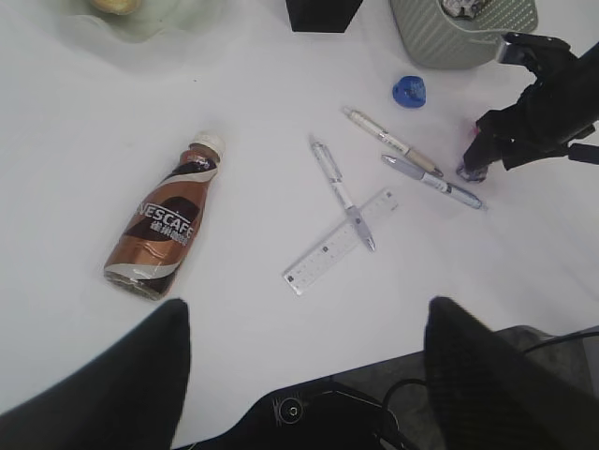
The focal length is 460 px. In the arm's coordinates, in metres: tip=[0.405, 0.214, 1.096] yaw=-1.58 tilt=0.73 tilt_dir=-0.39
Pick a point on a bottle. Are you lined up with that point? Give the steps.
Bottle: pixel (146, 258)
Where the gripper would land if lowered vertically: (189, 344)
Error right in the image ≈ -0.046 m
Error up in the image ≈ 0.067 m
Image right, in the arm's axes = (cos(yaw), sin(yaw)) = (cos(-1.58), sin(-1.58)) = (-0.009, -1.000)
Image up, in the arm's axes = (-sin(yaw), cos(yaw)) = (1.000, -0.009)
Move = error right · image right + error up · image up = -0.046 · (-0.009, -1.000) + 0.067 · (1.000, -0.009) = (0.067, 0.045) m
New position = tip + move = (0.405, 0.214) + (0.067, 0.045) = (0.472, 0.259) m
Distance to move = √(0.067² + 0.045²) = 0.081 m
Lined up (within 0.02 m)? 0.081 ≥ 0.02, so no
